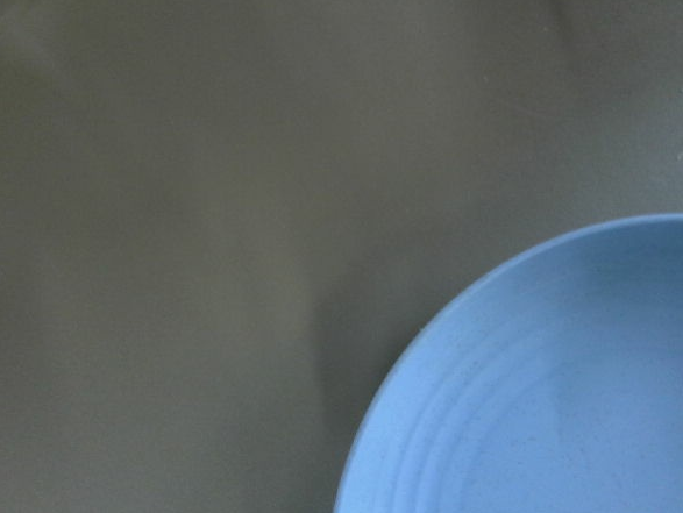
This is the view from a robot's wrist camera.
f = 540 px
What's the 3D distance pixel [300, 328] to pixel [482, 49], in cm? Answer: 12.4 centimeters.
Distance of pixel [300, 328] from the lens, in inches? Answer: 7.7 inches.
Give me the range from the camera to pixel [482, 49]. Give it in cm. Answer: 20.3 centimeters.
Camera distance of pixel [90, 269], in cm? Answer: 19.5 centimeters.
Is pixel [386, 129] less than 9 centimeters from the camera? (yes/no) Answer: No.
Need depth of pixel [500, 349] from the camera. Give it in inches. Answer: 7.4 inches.
